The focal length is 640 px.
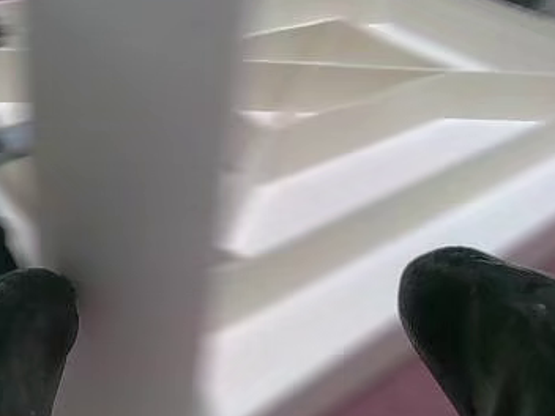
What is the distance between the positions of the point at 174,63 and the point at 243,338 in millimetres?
162

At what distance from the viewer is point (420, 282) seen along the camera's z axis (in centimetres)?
10.2

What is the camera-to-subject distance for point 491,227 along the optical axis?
0.339 meters

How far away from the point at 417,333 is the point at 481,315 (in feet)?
0.073

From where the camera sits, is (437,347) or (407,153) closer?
(437,347)

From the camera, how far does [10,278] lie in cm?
8.3

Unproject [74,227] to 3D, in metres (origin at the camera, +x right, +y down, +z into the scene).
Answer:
(-0.034, 0.003, 0.102)

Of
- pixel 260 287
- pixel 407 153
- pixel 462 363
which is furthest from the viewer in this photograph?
pixel 407 153

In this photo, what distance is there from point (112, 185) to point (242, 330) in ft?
0.499

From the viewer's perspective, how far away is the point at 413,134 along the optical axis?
437 millimetres

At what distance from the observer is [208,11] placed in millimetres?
92

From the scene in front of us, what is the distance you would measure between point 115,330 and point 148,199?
0.026m

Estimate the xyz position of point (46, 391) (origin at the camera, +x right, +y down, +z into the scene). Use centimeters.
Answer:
(-3.1, 2.5, 8.3)

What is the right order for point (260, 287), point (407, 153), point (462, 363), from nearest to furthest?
point (462, 363)
point (260, 287)
point (407, 153)

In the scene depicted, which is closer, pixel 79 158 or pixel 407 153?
pixel 79 158

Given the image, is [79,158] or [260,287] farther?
[260,287]

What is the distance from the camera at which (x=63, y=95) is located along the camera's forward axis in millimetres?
93

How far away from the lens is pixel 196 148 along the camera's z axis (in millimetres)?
101

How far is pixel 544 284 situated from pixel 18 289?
6.7 centimetres

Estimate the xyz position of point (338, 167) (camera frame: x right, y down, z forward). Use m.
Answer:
(0.034, -0.023, 0.373)

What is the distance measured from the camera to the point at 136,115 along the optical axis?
9.5 centimetres

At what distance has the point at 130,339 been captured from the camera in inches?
4.38
